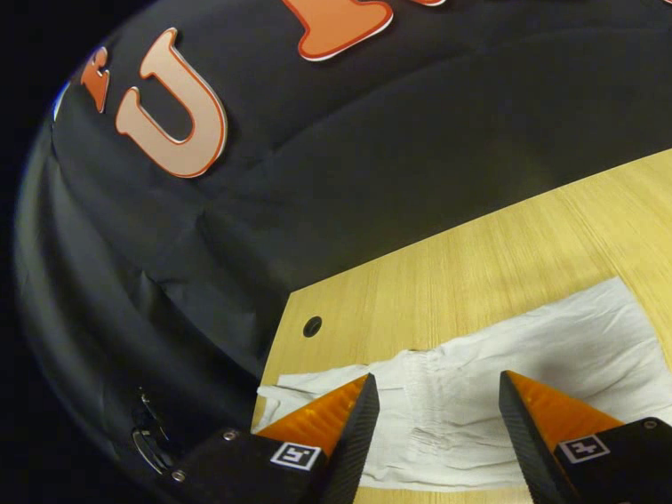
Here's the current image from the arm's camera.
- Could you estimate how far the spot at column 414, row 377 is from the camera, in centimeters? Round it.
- Estimated at 31 cm.
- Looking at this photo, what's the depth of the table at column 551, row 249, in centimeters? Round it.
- 31 cm or so.
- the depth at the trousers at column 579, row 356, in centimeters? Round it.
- I'd estimate 18 cm.
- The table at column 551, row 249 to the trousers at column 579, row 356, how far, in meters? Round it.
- Straight line: 0.20 m.
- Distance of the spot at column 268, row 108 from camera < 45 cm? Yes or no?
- yes
